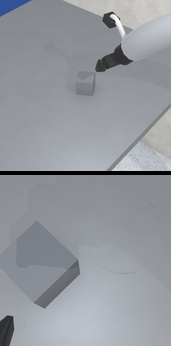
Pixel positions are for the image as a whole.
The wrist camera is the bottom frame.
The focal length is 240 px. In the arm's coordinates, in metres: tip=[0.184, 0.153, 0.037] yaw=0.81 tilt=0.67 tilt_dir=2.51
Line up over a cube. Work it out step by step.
Cube: pixel (39, 265)
Where the gripper would land if lowered straight down: (93, 327)
Gap right in the picture ≈ -0.048 m
Gap up in the picture ≈ 0.052 m
Picture right, in the arm's axes = (cos(yaw), sin(yaw)) = (cos(0.81), sin(0.81)) = (0.689, 0.724)
Picture up, in the arm's axes = (-sin(yaw), cos(yaw)) = (-0.724, 0.689)
Move = gap right × picture right + gap up × picture up = -0.048 × (0.689, 0.724) + 0.052 × (-0.724, 0.689) = (-0.071, 0.001) m
Target = tip + move = (0.184, 0.153) + (-0.071, 0.001) = (0.113, 0.154) m
Distance to move = √((-0.071)² + 0.001²) = 0.071 m
Lined up already (within 0.02 m)? 0.071 ≥ 0.02, so no
